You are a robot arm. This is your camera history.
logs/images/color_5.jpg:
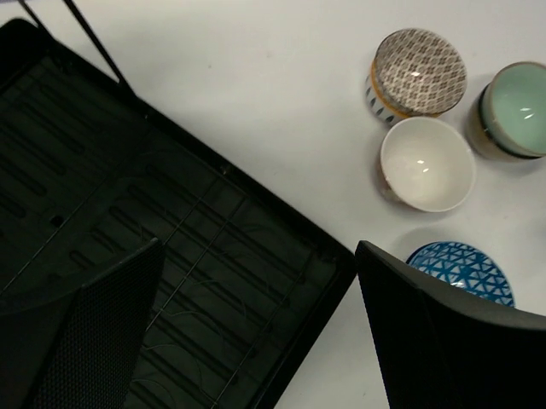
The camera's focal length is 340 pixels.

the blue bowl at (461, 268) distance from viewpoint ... 0.379 metres.
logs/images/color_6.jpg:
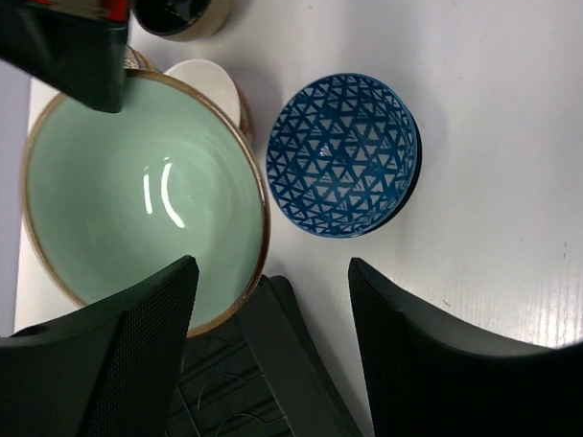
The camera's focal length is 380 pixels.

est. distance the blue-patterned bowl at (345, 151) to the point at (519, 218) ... 0.141 metres.
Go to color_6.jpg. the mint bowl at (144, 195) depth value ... 0.195 metres.
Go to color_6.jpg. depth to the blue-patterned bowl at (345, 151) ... 0.317 metres.
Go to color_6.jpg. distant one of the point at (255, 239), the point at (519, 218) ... The point at (519, 218).
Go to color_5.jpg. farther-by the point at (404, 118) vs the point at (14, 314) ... 0.339 metres.
